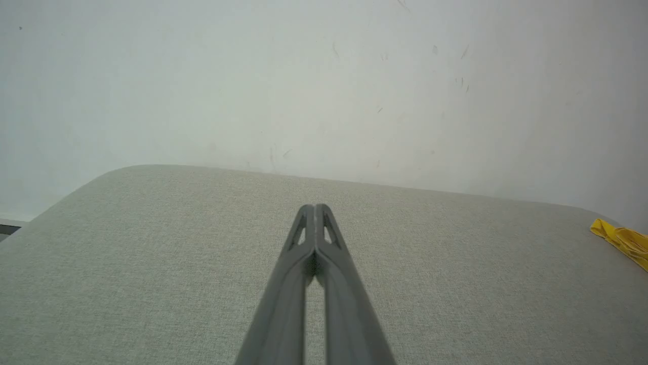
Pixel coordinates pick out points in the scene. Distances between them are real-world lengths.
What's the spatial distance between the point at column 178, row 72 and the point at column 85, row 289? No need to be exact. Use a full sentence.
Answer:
The point at column 85, row 289 lies at a distance from the point at column 178, row 72 of about 447 millimetres.
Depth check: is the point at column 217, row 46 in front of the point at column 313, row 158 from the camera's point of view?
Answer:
Yes.
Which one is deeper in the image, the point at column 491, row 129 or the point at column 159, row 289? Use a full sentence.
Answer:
Depth comparison of the point at column 159, row 289 and the point at column 491, row 129: the farther is the point at column 491, row 129.
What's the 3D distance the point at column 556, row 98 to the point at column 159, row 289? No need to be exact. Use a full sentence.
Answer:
distance from the point at column 556, row 98 to the point at column 159, row 289 is roughly 800 millimetres
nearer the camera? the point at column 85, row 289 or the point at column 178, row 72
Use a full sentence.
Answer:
Of the point at column 85, row 289 and the point at column 178, row 72, nearest the camera position is the point at column 85, row 289.
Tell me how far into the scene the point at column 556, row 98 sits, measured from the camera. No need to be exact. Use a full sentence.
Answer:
The camera is separated from the point at column 556, row 98 by 543 millimetres.
